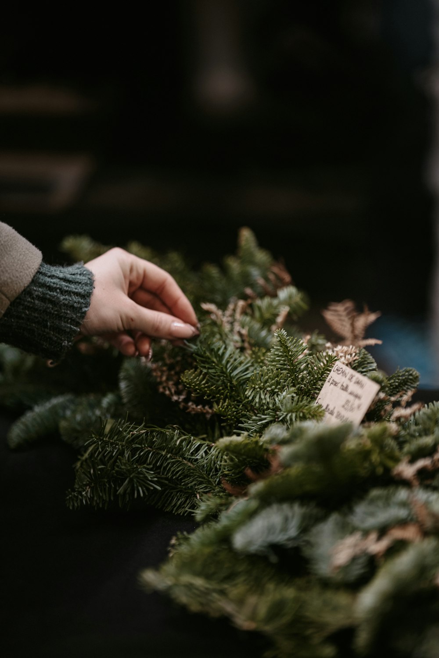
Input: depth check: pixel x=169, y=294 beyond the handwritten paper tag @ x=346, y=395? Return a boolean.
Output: True
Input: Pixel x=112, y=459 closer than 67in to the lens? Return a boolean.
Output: True
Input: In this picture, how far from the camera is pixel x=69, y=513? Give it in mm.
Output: 909mm.
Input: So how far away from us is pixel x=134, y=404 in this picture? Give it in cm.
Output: 99cm or so.
